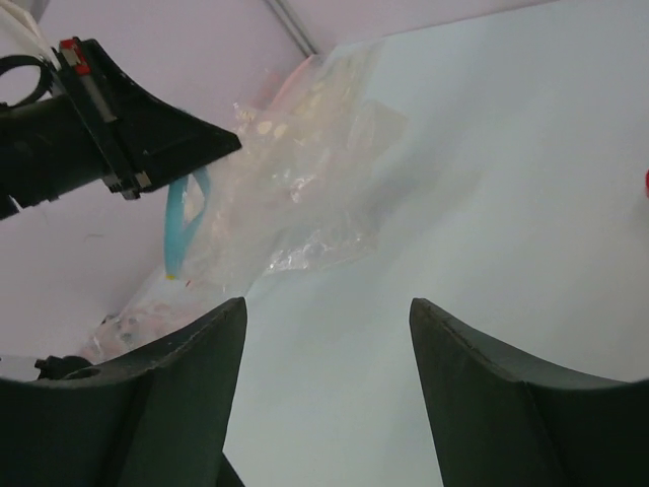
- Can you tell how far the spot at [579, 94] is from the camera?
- 0.412m
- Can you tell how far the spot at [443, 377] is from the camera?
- 0.106m
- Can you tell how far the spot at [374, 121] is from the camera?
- 0.592m
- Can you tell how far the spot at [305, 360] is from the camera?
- 0.425m
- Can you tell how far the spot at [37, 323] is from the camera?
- 0.693m
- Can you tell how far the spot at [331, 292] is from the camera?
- 0.459m
